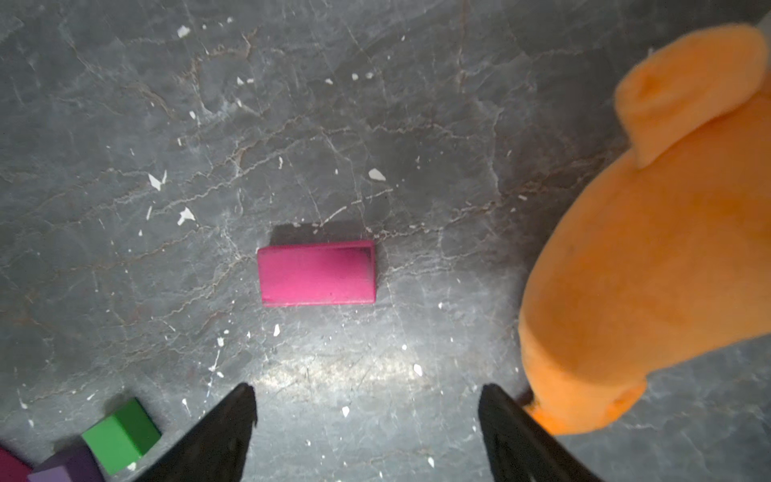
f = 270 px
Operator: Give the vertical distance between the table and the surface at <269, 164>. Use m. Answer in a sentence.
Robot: It's 0.000 meters up.
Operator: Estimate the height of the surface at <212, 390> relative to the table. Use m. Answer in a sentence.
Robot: Its height is 0.000 meters.
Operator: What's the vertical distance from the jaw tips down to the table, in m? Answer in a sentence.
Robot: I'd estimate 0.060 meters.
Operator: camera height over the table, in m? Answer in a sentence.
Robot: The camera is at 0.146 meters.
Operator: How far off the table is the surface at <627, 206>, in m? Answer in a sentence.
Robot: Its height is 0.048 meters.
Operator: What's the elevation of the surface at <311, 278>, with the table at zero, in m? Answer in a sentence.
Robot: It's 0.015 meters up.
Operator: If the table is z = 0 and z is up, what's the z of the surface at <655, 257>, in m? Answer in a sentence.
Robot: Its height is 0.056 meters.
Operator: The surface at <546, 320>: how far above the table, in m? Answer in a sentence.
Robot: Its height is 0.036 meters.
